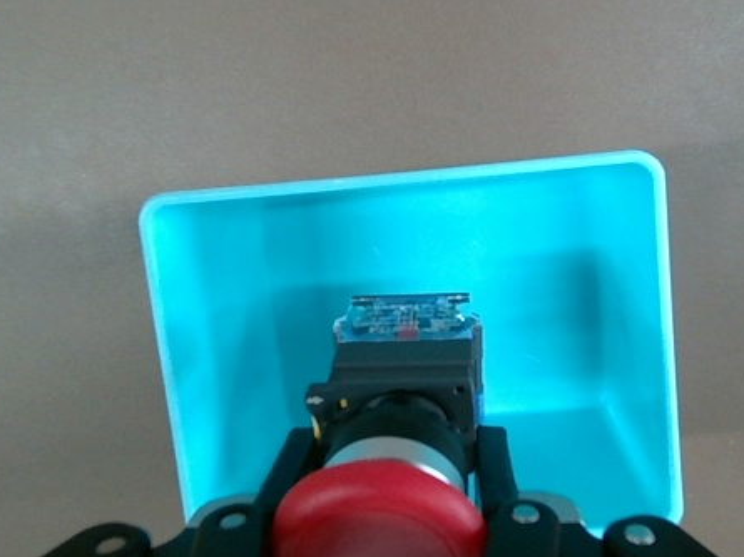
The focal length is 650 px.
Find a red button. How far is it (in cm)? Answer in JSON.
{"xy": [375, 537], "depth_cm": 11.0}
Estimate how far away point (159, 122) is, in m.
0.246
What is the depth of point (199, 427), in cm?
19.6
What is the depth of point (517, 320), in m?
0.244
